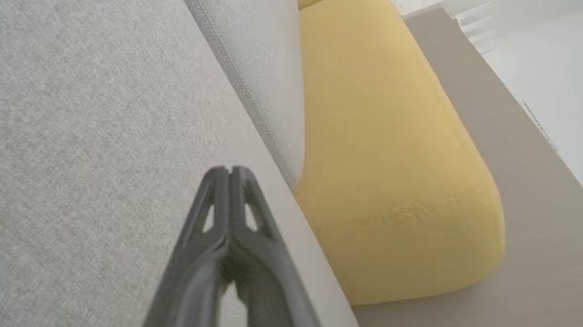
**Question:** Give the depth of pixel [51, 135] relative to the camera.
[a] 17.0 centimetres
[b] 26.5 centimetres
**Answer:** [a] 17.0 centimetres

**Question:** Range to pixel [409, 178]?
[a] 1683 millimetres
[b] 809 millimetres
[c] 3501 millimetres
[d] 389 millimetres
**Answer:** [b] 809 millimetres

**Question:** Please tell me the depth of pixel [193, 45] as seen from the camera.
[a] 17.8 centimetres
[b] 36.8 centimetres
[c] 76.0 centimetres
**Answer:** [b] 36.8 centimetres

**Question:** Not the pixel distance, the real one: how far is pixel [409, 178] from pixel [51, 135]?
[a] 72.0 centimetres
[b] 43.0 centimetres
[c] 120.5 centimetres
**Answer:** [a] 72.0 centimetres

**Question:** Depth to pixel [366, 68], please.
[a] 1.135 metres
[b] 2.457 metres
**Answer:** [a] 1.135 metres

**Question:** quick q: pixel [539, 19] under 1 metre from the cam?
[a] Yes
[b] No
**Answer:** [b] No

